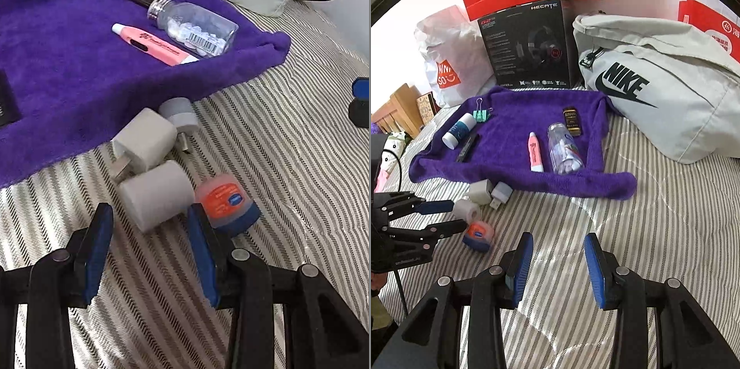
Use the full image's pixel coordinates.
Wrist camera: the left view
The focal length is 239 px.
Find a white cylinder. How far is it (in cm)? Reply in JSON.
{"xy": [156, 194], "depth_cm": 11.1}
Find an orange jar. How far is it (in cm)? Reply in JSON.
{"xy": [225, 204], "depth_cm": 12.2}
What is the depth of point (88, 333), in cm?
9.7
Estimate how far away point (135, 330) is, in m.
0.101
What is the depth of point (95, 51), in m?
0.188
